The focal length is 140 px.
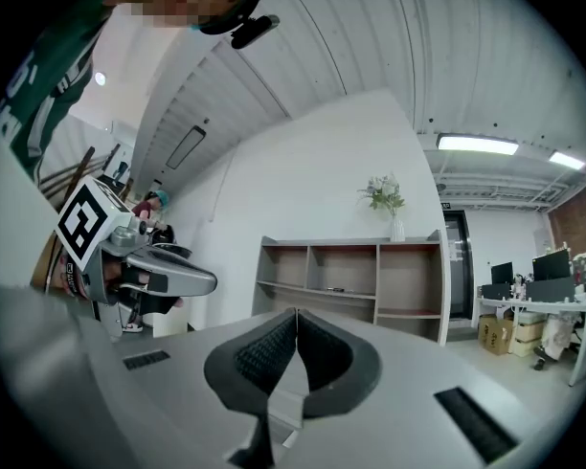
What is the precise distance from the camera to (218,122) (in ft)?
5.514

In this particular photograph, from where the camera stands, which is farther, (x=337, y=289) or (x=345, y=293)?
(x=337, y=289)

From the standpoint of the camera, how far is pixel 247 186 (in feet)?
4.698

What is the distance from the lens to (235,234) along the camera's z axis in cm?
130.1

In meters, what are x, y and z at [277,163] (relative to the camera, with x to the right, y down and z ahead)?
(-0.153, -0.681, 1.298)

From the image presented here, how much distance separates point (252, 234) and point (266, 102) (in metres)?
1.640

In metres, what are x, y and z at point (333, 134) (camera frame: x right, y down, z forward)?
(0.339, -0.846, 1.054)

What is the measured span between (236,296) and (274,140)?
64.75 inches

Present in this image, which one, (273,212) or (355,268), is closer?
(355,268)

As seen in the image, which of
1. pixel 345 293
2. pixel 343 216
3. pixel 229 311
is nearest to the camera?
pixel 345 293

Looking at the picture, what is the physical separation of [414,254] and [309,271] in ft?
1.709

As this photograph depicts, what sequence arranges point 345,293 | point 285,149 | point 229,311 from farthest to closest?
1. point 285,149
2. point 229,311
3. point 345,293

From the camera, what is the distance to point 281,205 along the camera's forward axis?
1.093 meters

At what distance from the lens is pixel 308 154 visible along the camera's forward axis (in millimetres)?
1120

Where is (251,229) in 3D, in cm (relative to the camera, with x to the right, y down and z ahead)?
(-35.1, -4.4, 119.6)

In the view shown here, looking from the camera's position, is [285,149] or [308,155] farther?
[285,149]

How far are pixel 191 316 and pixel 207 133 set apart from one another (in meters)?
2.614

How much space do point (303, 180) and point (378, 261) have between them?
79.2cm

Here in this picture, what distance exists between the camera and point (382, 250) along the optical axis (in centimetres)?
62.8

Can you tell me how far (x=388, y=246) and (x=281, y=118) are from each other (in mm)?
1984

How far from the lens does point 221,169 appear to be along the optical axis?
1.990 m

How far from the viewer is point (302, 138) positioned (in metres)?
1.238

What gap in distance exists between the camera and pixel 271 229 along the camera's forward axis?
107.7cm
